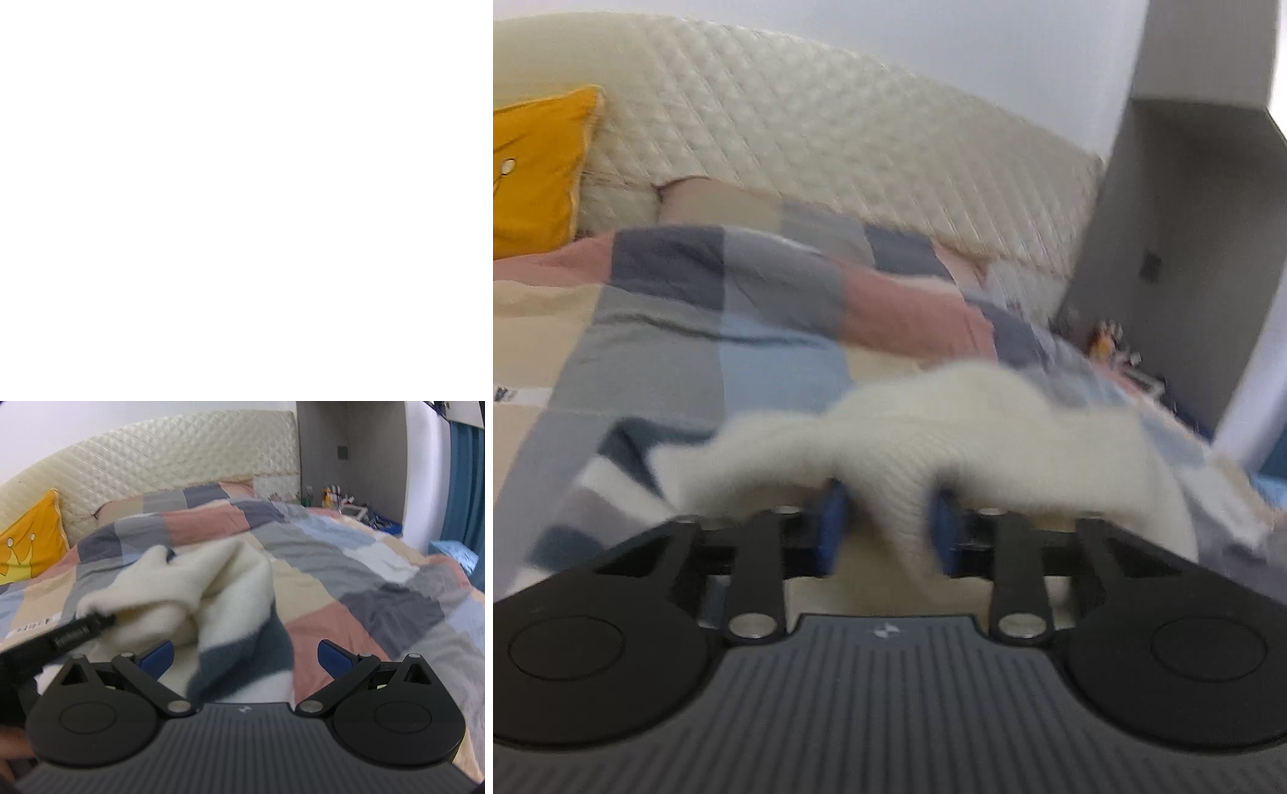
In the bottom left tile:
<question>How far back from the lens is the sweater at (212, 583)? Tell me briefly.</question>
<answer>The sweater at (212, 583) has a depth from the camera of 23.5 centimetres.</answer>
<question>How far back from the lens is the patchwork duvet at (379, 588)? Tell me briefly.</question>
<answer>The patchwork duvet at (379, 588) has a depth from the camera of 38.7 centimetres.</answer>
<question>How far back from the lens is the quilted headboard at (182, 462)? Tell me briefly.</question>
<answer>The quilted headboard at (182, 462) has a depth from the camera of 82.2 centimetres.</answer>
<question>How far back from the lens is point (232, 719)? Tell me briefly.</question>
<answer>Point (232, 719) has a depth from the camera of 5.1 centimetres.</answer>
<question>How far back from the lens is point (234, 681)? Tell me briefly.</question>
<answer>Point (234, 681) has a depth from the camera of 20.0 centimetres.</answer>
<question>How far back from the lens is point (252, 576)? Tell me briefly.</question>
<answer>Point (252, 576) has a depth from the camera of 25.6 centimetres.</answer>
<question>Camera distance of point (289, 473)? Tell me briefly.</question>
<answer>The distance from the camera to point (289, 473) is 101.8 centimetres.</answer>
